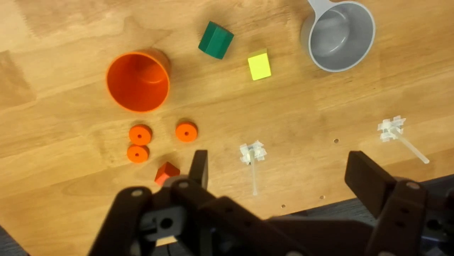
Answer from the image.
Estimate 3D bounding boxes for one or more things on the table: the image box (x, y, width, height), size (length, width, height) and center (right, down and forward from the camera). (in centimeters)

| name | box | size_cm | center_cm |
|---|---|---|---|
| orange cup | [106, 49, 64, 64] | [7.9, 7.3, 8.3] | [-11.4, -7.4, 35.8] |

